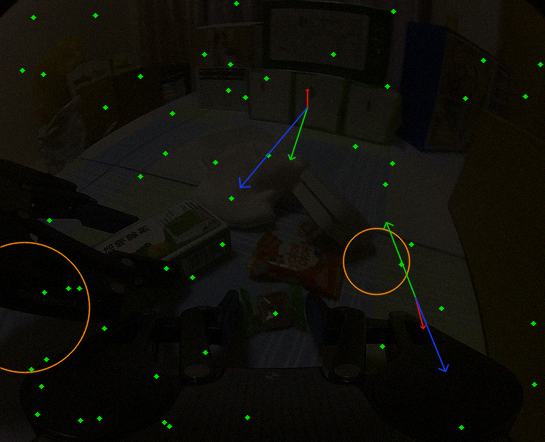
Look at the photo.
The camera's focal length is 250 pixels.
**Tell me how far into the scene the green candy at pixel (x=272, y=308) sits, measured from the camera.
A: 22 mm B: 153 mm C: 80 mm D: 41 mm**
B: 153 mm

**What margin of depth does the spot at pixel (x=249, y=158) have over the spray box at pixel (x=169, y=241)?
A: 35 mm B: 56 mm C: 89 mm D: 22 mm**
B: 56 mm

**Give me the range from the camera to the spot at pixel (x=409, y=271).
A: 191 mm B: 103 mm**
A: 191 mm

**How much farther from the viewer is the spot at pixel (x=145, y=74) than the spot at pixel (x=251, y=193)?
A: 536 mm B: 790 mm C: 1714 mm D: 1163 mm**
B: 790 mm

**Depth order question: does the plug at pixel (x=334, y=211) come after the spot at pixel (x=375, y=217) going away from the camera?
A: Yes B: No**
B: No

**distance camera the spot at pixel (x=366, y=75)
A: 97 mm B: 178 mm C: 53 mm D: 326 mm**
D: 326 mm

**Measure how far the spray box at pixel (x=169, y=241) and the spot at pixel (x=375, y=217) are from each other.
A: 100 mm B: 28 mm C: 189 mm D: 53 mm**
C: 189 mm

